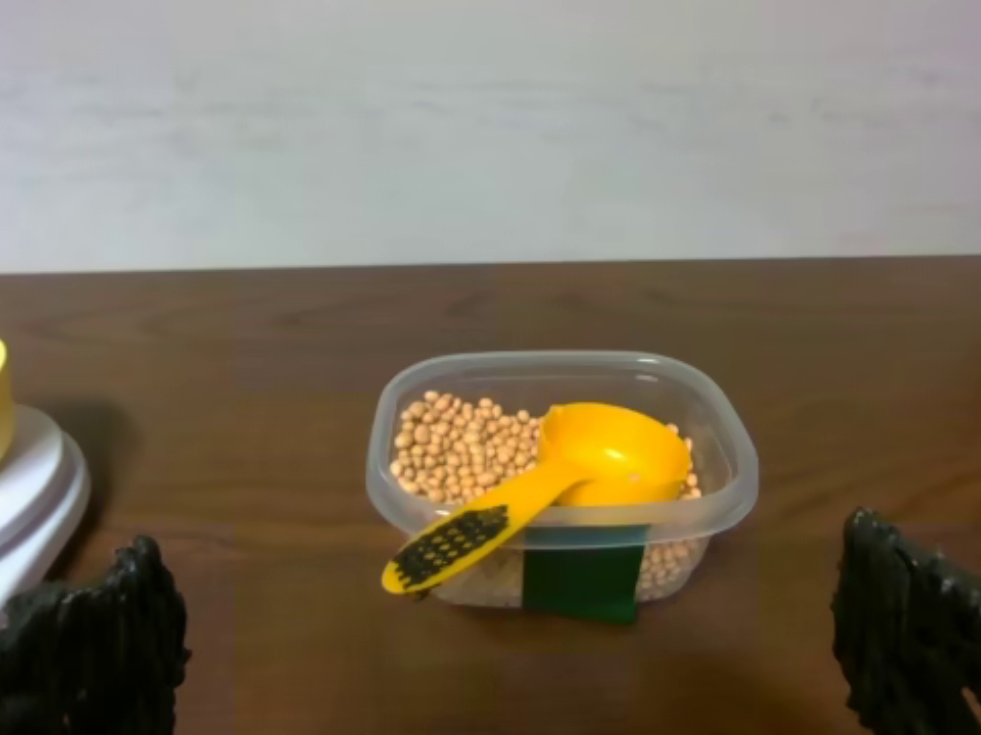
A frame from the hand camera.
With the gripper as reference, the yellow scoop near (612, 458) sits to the right.
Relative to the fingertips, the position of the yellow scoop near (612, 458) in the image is higher.
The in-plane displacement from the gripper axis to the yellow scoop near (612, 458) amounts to 4.8 centimetres right and 7.5 centimetres down.
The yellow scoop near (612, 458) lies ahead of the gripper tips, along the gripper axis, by 15.8 centimetres.
